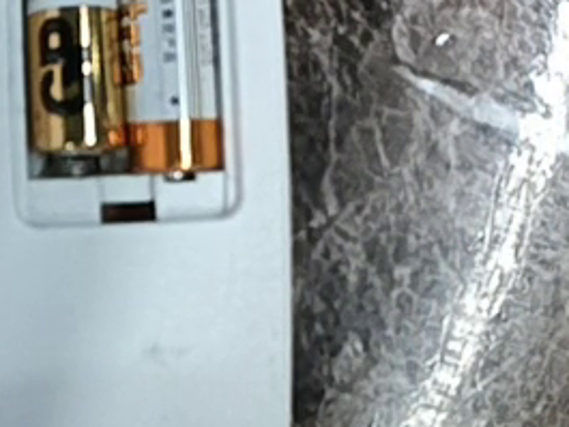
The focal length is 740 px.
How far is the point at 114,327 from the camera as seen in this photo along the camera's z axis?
75 millimetres

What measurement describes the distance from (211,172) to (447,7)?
4.5 cm

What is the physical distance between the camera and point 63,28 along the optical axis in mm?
72

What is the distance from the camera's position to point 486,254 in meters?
0.104

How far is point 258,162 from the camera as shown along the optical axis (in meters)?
0.079

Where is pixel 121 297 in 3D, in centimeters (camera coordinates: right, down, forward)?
(-1.7, 0.9, 7.5)

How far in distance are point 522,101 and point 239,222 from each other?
4.9 centimetres

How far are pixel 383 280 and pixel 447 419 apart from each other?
0.078 feet

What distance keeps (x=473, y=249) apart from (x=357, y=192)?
19mm

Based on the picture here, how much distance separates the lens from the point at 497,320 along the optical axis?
105 millimetres

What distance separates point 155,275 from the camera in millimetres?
76

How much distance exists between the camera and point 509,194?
103 mm

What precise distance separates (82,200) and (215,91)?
0.018 metres

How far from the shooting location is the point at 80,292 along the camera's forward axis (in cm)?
7.4

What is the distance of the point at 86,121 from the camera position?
0.073 metres

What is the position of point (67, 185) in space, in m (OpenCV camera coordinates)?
(-0.023, -0.003, 0.074)

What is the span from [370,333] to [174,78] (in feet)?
0.155

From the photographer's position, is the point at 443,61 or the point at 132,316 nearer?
the point at 132,316

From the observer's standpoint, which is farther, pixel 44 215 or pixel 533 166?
pixel 533 166

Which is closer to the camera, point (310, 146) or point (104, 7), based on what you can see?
point (104, 7)

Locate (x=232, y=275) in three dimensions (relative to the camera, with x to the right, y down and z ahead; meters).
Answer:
(-0.005, 0.007, 0.079)
